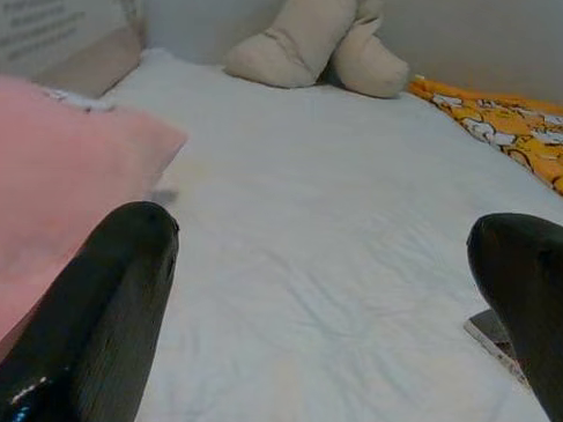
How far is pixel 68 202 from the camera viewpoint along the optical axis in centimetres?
30.3

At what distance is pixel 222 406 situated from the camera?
31.8 cm

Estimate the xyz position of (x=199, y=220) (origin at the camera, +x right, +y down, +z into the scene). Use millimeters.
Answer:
(-91, 11, 524)

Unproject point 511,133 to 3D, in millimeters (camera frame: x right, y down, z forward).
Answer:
(537, -180, 1084)

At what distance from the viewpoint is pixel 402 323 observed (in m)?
0.428

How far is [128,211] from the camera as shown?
0.313ft

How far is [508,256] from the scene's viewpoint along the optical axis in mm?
89

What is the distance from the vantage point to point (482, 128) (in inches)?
42.19

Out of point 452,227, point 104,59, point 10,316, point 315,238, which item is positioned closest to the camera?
point 10,316

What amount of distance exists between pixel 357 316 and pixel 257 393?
0.131m

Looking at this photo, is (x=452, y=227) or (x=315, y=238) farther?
(x=452, y=227)

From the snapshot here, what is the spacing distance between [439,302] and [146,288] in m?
0.433

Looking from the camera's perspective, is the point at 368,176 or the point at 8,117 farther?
the point at 368,176

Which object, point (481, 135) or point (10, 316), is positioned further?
point (481, 135)

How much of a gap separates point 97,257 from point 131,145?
34.4 centimetres

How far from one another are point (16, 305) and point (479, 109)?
1249mm

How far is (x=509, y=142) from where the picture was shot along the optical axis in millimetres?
1008

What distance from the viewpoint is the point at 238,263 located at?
46.3cm

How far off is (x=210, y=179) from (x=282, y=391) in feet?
1.148

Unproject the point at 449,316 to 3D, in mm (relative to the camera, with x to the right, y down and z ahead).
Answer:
(159, 100, 451)

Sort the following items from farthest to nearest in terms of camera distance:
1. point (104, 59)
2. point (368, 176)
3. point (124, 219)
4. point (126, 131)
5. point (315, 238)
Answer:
point (104, 59) > point (368, 176) > point (315, 238) > point (126, 131) > point (124, 219)

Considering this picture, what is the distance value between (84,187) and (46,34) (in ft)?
1.845

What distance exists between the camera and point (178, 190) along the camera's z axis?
58.2cm
